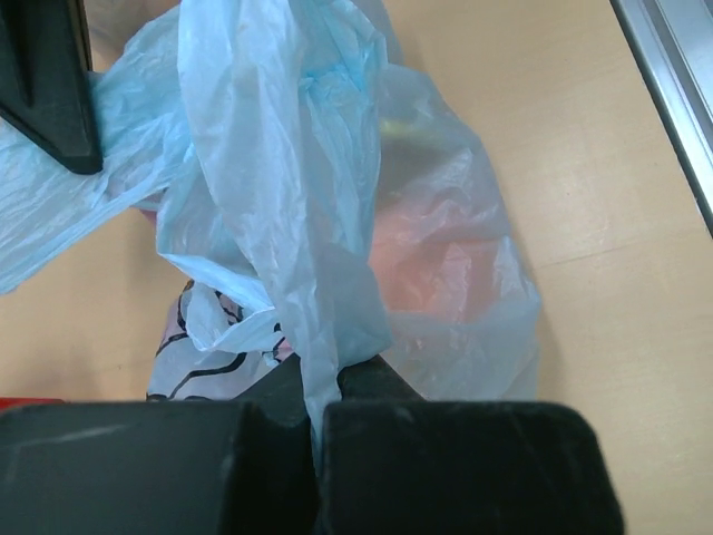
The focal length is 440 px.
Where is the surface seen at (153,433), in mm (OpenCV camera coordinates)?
(-15, 12, 32)

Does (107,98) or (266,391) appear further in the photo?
(107,98)

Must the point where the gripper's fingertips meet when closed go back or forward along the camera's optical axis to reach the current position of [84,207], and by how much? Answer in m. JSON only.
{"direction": "forward", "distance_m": 0.047}

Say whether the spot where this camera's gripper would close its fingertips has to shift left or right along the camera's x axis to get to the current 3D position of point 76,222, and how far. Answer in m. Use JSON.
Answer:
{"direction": "left", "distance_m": 0.124}

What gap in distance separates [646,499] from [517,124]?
0.727 feet

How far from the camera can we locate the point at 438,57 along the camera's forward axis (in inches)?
12.11

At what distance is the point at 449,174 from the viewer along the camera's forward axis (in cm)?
25.2

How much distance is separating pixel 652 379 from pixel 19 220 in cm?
31.6

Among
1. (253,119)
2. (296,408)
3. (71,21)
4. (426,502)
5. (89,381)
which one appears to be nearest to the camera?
(426,502)

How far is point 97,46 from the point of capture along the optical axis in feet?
1.28

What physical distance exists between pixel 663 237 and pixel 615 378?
82mm

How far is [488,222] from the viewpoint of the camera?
25.1cm

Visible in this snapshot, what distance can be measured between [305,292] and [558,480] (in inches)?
2.54

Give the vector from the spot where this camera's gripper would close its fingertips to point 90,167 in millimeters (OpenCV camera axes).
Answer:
(-113, -63, 42)

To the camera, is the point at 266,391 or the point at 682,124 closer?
the point at 266,391

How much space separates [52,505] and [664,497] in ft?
0.88

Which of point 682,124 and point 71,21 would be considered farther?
point 682,124

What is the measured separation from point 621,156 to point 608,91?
4.4cm

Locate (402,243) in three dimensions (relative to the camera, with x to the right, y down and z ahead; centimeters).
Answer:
(2.4, -1.7, 24.4)

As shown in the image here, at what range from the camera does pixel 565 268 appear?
25.1cm

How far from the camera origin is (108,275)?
0.36m

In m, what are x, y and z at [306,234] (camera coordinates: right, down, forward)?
(-0.011, -0.008, 0.090)

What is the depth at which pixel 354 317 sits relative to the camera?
9.7 cm

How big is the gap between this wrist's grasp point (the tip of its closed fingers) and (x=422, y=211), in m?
0.12

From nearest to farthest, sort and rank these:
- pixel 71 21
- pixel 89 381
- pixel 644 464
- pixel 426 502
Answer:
pixel 426 502
pixel 71 21
pixel 644 464
pixel 89 381

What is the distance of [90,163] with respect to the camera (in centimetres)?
19.0

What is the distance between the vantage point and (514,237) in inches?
10.37
